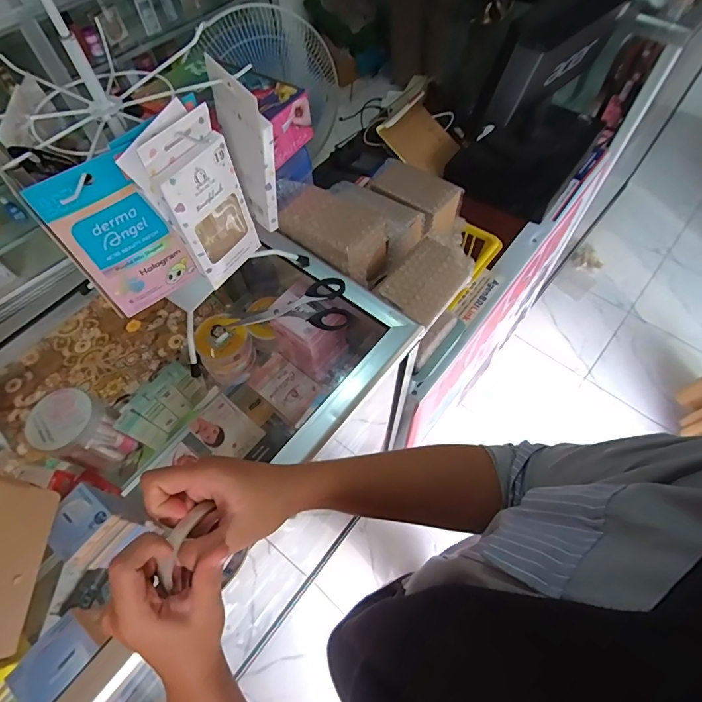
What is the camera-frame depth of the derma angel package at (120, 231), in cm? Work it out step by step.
Edges: (68, 169), (156, 303)
True size across the view: about 13.1 cm
Size in the image = sqrt((156 - 68)^2 + (303 - 169)^2) = 160 px
Focal length: about 410 px
Distance from the camera = focal length * true size / size in the image = 410 * 13.1 / 160 = 33.6 cm
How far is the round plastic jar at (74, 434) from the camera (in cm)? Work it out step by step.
Edges: (31, 410), (136, 450)
True size across the view: about 16.5 cm
Size in the image = sqrt((136 - 31)^2 + (450 - 410)^2) = 112 px
Distance from the camera = focal length * true size / size in the image = 410 * 16.5 / 112 = 60.4 cm
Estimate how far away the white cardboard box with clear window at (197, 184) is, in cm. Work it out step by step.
Edges: (168, 126), (240, 266)
True size across the view: about 13.4 cm
Size in the image = sqrt((240 - 168)^2 + (266 - 126)^2) = 157 px
Distance from the camera = focal length * true size / size in the image = 410 * 13.4 / 157 = 35.0 cm
